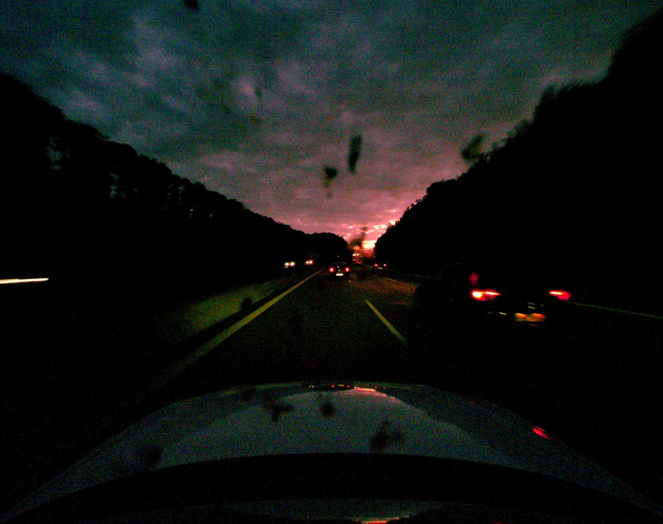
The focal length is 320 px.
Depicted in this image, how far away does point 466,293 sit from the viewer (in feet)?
19.0

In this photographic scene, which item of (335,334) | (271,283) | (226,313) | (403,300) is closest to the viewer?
(335,334)

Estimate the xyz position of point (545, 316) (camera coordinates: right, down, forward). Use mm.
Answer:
(2788, 709, 4229)

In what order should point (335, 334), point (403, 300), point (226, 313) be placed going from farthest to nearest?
point (403, 300) → point (226, 313) → point (335, 334)

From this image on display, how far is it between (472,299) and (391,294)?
354 inches

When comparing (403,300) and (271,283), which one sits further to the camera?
(271,283)

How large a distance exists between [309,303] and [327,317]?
298 cm

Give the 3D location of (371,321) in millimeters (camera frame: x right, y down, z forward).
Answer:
(979, 1464, 7967)

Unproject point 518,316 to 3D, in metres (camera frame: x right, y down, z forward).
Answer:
(2.53, 0.73, 4.38)

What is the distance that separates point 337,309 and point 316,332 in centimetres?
332

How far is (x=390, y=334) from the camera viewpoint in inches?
260

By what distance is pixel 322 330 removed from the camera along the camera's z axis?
7.03m

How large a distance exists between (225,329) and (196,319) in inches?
26.6

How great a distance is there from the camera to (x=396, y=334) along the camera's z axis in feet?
21.7

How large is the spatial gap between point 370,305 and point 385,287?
24.7 ft

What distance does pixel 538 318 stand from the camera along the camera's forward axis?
4.23 meters

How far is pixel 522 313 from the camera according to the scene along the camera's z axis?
4349 mm

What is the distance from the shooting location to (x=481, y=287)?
5.50 meters

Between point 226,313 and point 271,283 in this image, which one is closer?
point 226,313

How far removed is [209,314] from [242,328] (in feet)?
3.74

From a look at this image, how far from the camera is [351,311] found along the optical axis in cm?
965

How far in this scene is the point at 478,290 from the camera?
17.8 ft

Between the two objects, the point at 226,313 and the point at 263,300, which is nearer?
the point at 226,313
